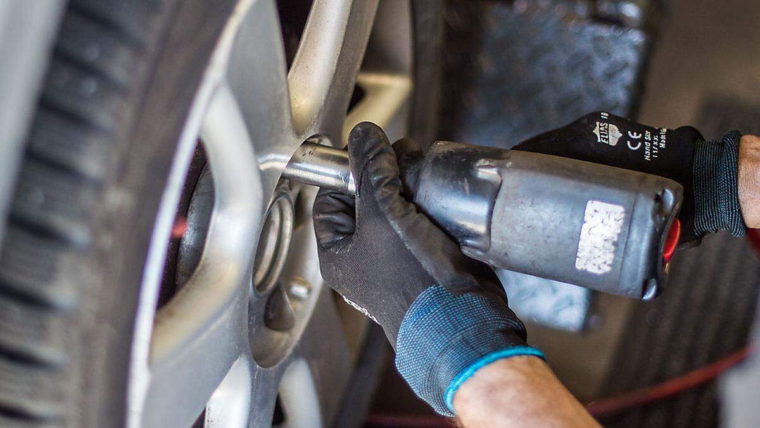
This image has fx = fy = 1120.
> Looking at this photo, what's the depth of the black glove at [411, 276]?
Around 0.738 meters
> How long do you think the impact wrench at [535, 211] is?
Around 0.248 meters
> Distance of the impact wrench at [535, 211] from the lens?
Around 0.710 meters
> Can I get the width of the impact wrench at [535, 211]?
Around 0.075 meters
